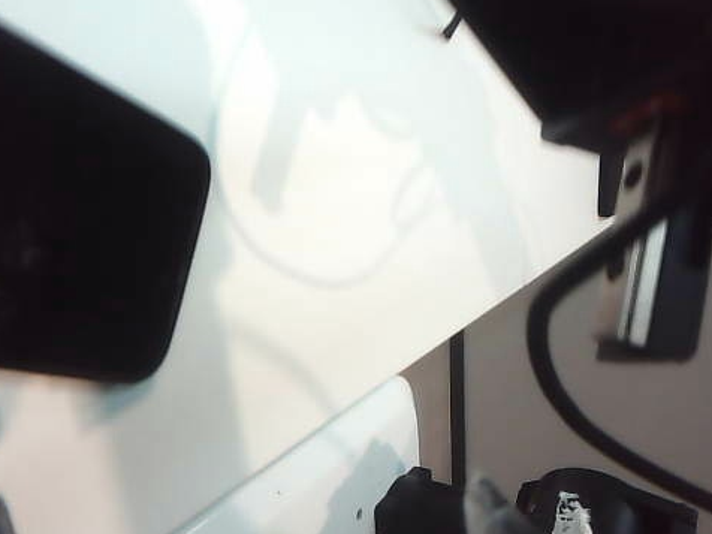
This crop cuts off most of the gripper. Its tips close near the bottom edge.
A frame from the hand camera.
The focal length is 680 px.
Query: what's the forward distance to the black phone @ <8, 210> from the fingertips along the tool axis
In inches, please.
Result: 3.2
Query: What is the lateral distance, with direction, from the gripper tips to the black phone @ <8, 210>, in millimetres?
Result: left by 63
